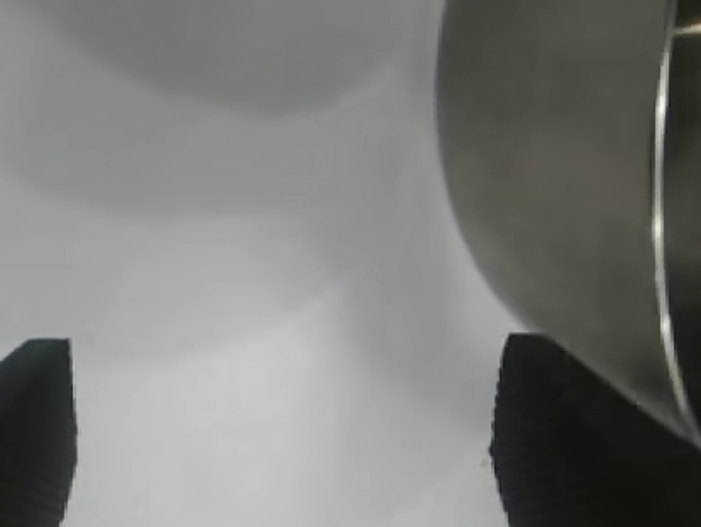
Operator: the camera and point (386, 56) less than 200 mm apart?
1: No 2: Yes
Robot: 1
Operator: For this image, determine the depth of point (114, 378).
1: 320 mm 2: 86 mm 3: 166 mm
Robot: 1
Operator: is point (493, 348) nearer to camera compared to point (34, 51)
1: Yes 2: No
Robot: 2
